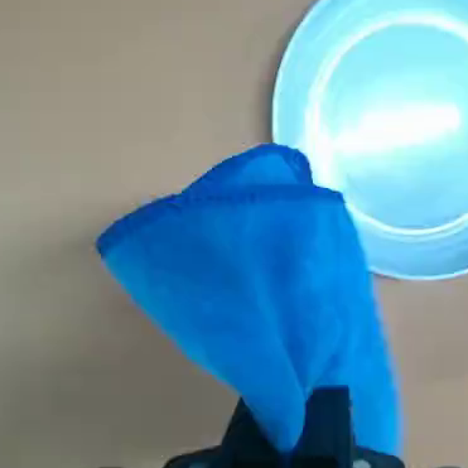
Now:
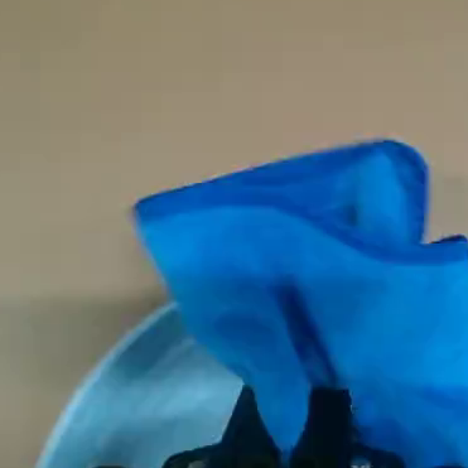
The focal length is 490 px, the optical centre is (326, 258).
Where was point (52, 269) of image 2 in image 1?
out of view
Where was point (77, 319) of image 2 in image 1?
[251, 24]
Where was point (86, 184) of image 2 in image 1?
out of view
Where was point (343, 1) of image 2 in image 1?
out of view
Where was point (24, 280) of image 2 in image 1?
[211, 2]
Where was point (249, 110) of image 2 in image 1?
out of view
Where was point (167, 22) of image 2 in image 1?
out of view
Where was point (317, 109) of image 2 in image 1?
out of view
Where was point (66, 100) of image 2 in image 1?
out of view
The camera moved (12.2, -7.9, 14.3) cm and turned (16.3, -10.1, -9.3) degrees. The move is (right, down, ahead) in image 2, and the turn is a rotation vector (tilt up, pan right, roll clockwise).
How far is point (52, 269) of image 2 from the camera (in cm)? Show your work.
Match in image 1: out of view, so can't triangulate
Estimated depth ≈ 19.1 cm
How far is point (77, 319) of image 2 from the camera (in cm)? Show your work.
Match in image 1: (251, 24)
Lens distortion: small
Without the rotation = (251, 24) rotated by (-16.3, 10.1, 9.3) degrees = (365, 178)
Disparity in x = 365 - 77 = 288 px
Pixels from centre = 365 - 326 = 39 px
Depth = (focal length × move right - pixels from centre × move ahead) / disparity = (490 × 12.2 - 39 × 14.3) / 288 = (5978 - 557.7) / 288 = 5420.3 / 288 = 18.8 cm
